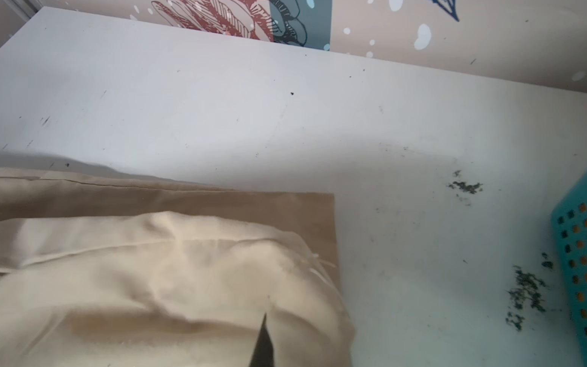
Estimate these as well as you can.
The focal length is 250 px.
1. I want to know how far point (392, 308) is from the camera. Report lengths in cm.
~21.8 cm
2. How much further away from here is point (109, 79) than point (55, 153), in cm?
~4.8 cm
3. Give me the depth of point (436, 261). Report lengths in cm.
~23.0 cm
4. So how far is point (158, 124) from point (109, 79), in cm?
~13.7 cm
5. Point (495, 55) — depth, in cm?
~29.7 cm
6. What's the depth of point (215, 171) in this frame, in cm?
~28.7 cm
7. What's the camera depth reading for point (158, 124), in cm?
~32.4 cm
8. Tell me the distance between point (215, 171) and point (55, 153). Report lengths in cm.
~23.3 cm
